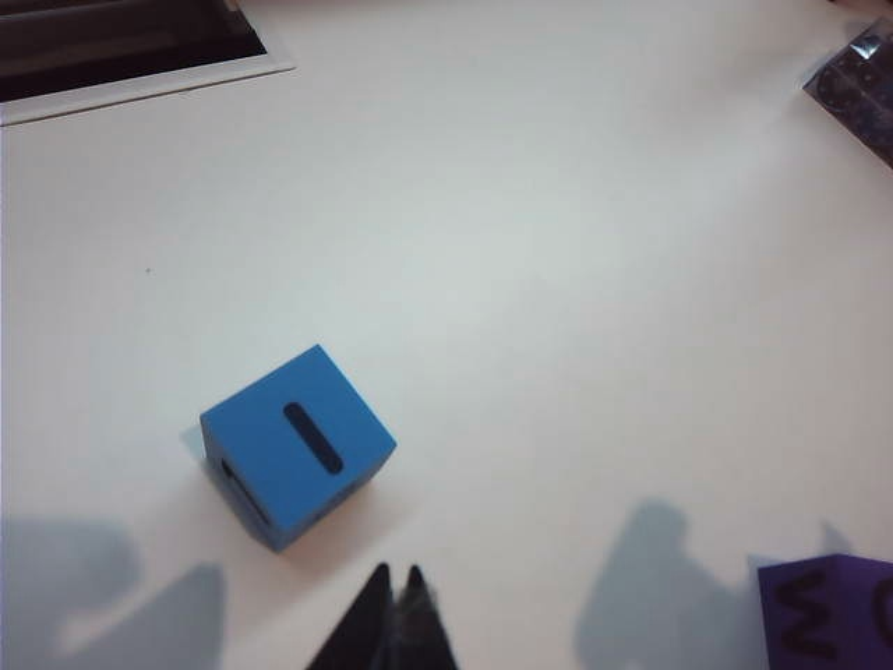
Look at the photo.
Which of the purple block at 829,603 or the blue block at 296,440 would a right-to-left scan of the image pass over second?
The blue block
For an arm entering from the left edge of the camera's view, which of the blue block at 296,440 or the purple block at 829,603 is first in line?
The blue block
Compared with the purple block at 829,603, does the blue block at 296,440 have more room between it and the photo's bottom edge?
Yes
